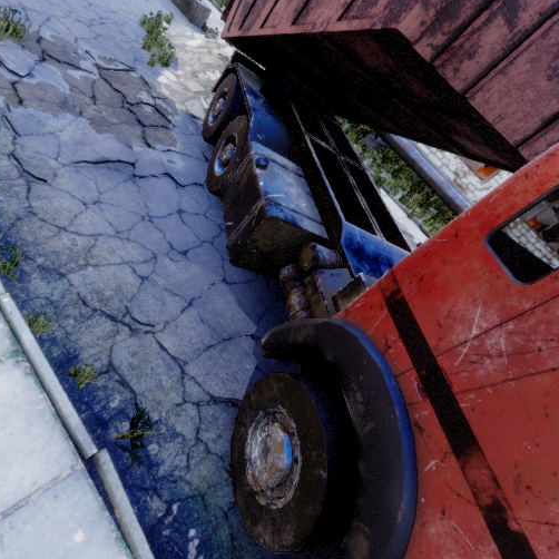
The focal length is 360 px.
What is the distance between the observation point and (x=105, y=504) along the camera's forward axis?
253 centimetres

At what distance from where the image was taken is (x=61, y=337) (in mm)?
3015

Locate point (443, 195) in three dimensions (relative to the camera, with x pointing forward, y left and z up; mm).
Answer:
(13738, -6091, 3152)

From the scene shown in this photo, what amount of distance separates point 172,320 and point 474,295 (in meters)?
2.97

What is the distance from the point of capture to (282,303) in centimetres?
527

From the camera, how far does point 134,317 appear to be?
348 cm

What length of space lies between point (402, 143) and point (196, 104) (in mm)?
9495

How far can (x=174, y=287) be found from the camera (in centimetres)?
416

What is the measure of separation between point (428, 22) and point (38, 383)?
410 centimetres

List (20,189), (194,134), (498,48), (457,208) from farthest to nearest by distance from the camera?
(457,208), (194,134), (20,189), (498,48)

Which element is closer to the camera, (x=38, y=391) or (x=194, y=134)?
(x=38, y=391)

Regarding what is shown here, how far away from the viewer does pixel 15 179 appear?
3.66 m

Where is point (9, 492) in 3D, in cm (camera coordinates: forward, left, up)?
(224, 178, -140)

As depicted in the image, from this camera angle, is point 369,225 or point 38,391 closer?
point 38,391

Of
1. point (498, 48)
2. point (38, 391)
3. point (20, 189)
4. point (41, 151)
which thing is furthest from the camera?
point (41, 151)

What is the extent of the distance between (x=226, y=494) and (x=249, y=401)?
2.67ft

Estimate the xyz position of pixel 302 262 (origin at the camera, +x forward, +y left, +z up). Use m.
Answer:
(3.78, -0.23, 0.18)

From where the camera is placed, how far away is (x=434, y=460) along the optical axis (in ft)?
5.89

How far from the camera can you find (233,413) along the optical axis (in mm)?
3650

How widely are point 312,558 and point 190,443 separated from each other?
4.95 feet

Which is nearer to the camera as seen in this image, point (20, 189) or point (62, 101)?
point (20, 189)

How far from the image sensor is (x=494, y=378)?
1.69 m

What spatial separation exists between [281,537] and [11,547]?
1.72 meters
